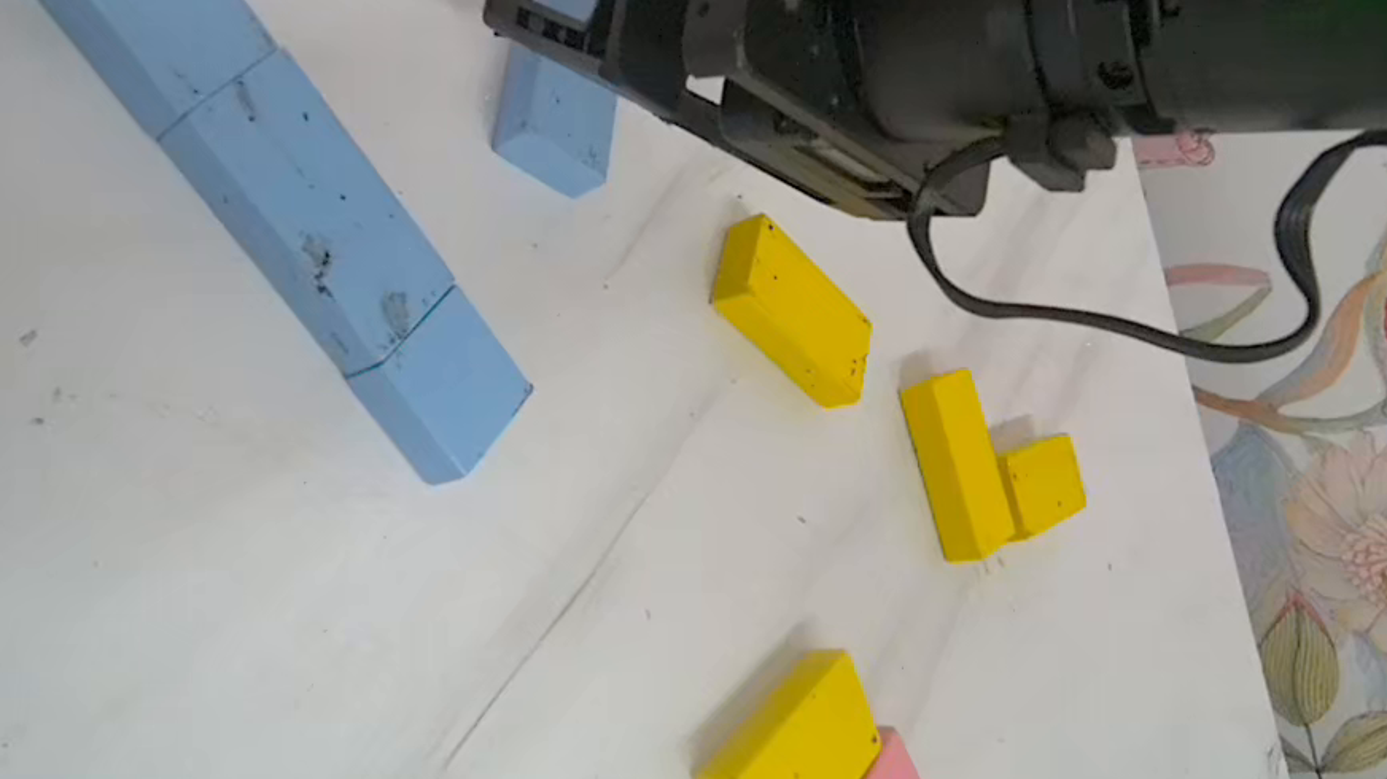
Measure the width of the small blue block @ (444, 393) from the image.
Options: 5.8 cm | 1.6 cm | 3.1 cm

3.1 cm

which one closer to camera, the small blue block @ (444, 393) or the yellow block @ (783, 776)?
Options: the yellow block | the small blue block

the small blue block

